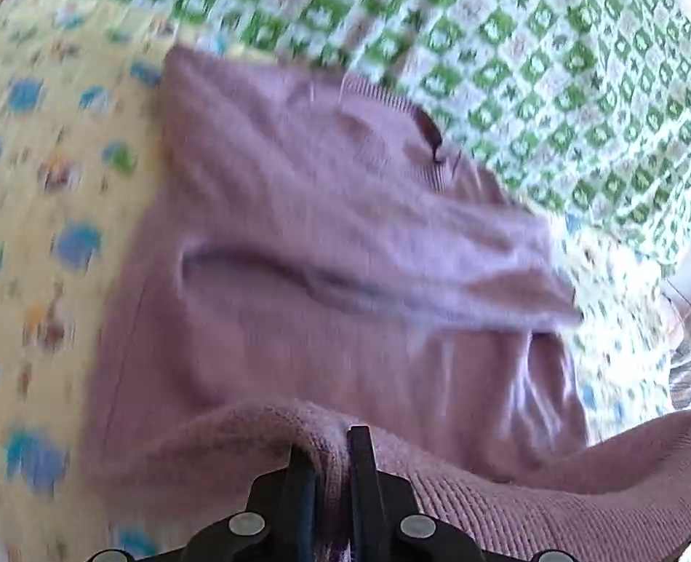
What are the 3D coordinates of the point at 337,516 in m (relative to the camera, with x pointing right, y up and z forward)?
(-0.002, -0.053, 0.092)

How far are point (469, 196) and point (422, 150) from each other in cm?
7.9

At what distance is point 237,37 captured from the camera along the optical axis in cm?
42.8

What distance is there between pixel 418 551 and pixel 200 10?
50.2 centimetres

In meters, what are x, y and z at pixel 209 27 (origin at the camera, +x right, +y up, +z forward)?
(-0.144, 0.279, 0.417)

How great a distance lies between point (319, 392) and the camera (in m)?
0.277

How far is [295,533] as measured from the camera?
72 mm

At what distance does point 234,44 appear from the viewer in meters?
0.435

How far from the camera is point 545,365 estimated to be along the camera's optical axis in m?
0.437

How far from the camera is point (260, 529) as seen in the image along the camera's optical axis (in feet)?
0.232

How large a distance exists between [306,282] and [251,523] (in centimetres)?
24.5

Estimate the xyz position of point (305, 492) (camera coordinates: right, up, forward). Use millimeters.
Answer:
(-8, -43, 84)

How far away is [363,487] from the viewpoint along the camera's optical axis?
8.6cm

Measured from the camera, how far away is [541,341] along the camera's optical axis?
45.3cm

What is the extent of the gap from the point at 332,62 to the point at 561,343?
0.403m

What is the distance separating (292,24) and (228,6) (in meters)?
0.071

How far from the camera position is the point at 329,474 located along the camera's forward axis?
0.094m
